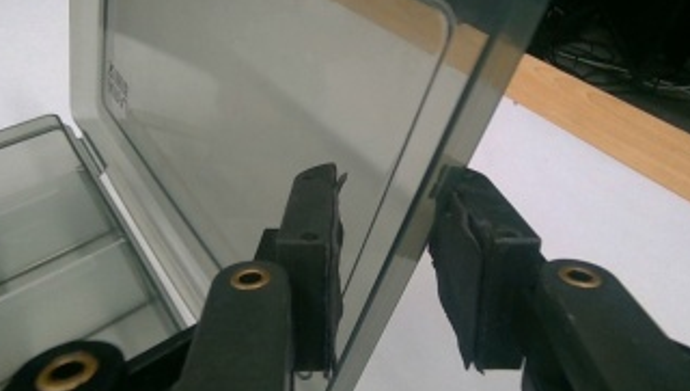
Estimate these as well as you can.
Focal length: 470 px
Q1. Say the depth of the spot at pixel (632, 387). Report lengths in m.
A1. 0.050 meters

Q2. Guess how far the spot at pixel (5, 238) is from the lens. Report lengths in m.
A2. 0.193 meters

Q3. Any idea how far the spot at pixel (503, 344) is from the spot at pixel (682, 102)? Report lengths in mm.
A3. 1857 millimeters

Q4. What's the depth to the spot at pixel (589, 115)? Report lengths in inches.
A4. 13.2 inches

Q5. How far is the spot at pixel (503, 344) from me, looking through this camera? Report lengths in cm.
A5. 8.0 centimeters

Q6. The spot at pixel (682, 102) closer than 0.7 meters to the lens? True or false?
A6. false

